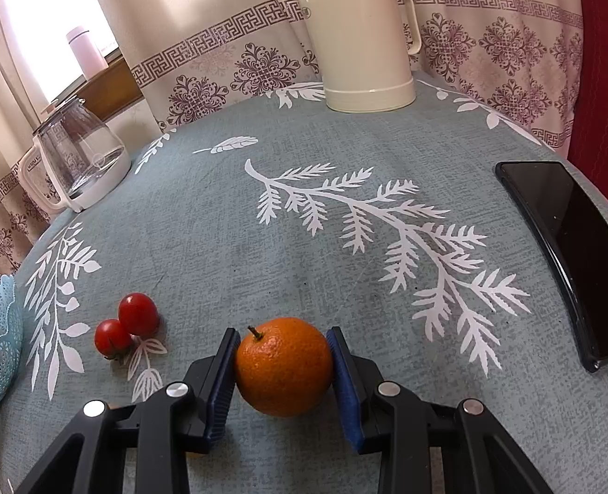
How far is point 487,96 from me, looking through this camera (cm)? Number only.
54.0

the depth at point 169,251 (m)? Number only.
0.222

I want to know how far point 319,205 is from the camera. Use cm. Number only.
20.7

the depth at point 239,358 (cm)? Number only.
9.5

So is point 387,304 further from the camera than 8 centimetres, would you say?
yes

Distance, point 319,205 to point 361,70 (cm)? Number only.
20.5

